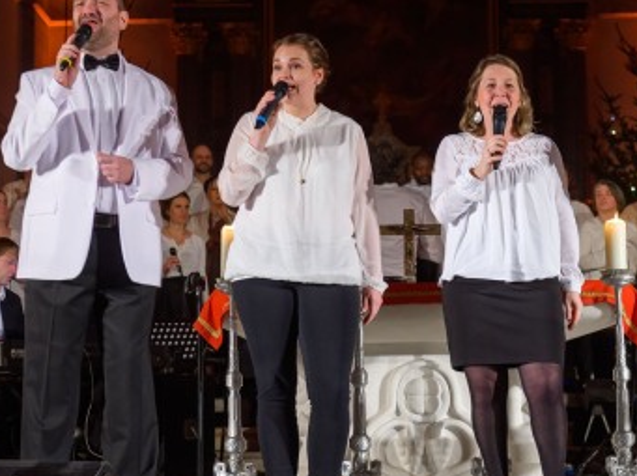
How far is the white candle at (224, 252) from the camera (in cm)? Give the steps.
Endpoints: (229, 224), (222, 278)
Physical span ≈ 20.9 cm
Span in pixels = √((229 - 222)² + (278 - 224)²) = 54 px
Focal length ≈ 1400 px
Distance from the camera = focal length · physical span / span in pixels = 1400 · 20.9 / 54 = 541.9 cm
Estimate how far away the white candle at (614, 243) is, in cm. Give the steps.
Endpoints: (615, 215), (619, 271)
Physical span ≈ 21.9 cm
Span in pixels = √((619 - 615)² + (271 - 215)²) = 56 px
Distance from the camera = focal length · physical span / span in pixels = 1400 · 21.9 / 56 = 547.5 cm
